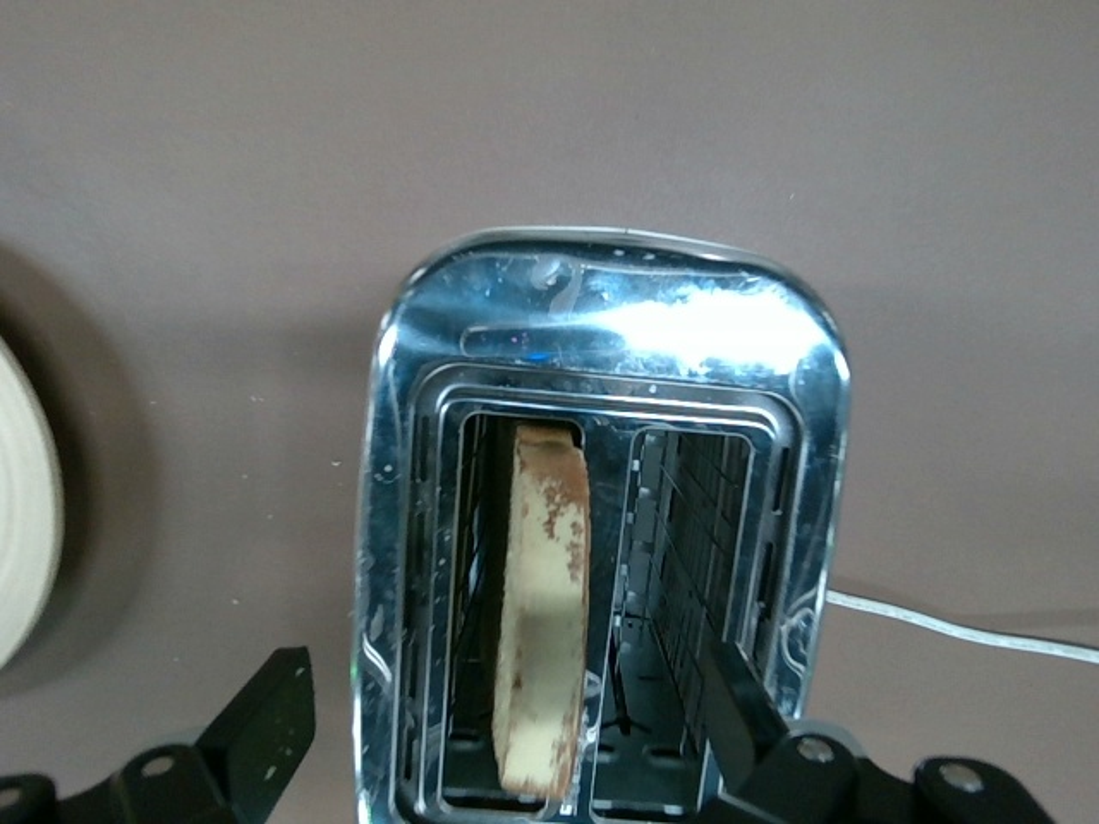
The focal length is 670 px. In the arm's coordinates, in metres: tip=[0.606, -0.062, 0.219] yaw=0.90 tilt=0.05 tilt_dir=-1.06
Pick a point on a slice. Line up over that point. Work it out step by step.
Slice: at (543, 617)
Going straight down, the gripper lands at: (511, 643)
Offset right in the image ~ 0.009 m
Offset up in the image ~ 0.008 m
Image right, in the arm's axes = (cos(yaw), sin(yaw)) = (cos(0.90), sin(0.90)) = (0.622, 0.783)
Image up, in the arm's axes = (-sin(yaw), cos(yaw)) = (-0.783, 0.622)
Move = offset right * image right + offset up * image up = 0.009 * (0.622, 0.783) + 0.008 * (-0.783, 0.622) = (-0.001, 0.012) m
Target = tip + move = (0.606, -0.062) + (-0.001, 0.012) = (0.605, -0.050) m
Length of the move = sqrt((-0.001)**2 + 0.012**2) = 0.012 m
Lined up to begin with (within 0.02 m)? 0.012 < 0.02, so yes
